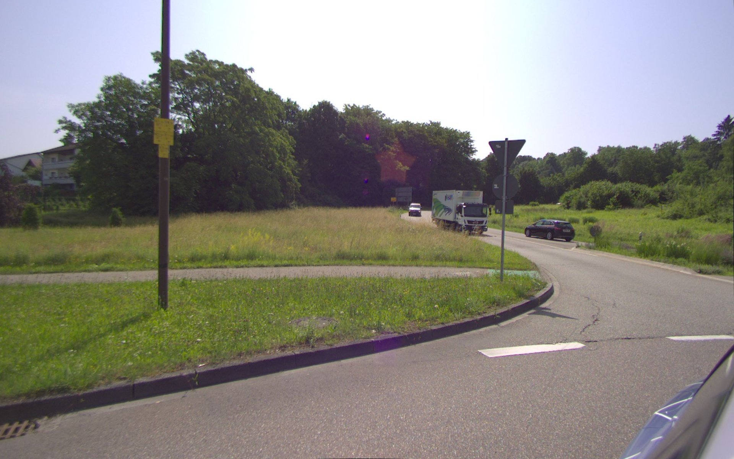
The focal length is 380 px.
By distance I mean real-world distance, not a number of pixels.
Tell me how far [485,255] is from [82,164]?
144 ft

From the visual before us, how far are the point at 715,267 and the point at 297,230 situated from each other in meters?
18.3

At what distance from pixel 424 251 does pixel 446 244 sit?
135 cm

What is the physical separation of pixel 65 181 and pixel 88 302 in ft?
263

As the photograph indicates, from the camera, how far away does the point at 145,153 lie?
44.0 metres

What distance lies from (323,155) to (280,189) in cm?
1957

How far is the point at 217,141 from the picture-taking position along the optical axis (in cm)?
4501

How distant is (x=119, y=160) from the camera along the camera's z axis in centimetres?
4160

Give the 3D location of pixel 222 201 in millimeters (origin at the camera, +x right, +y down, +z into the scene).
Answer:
(-16895, -2726, 45827)

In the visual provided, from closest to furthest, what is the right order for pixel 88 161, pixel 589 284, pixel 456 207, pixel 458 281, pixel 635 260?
1. pixel 458 281
2. pixel 589 284
3. pixel 635 260
4. pixel 456 207
5. pixel 88 161

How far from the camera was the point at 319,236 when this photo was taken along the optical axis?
1909 cm

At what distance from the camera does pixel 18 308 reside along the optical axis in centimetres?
578

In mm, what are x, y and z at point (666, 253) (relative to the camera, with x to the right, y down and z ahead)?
(12170, 1077, 15157)

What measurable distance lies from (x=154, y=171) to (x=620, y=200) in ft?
202

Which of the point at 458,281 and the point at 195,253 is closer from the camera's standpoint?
the point at 458,281

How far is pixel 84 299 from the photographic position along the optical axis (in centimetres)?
638

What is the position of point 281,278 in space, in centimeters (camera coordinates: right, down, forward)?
(-203, 129, 952)

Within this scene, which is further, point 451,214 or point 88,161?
point 88,161

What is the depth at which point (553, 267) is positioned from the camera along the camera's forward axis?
13058mm

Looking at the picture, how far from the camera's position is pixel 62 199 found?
6310 centimetres

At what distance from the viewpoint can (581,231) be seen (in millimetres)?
32452

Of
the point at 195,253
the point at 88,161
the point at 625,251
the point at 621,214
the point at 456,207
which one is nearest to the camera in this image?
the point at 195,253

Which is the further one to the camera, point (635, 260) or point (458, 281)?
point (635, 260)
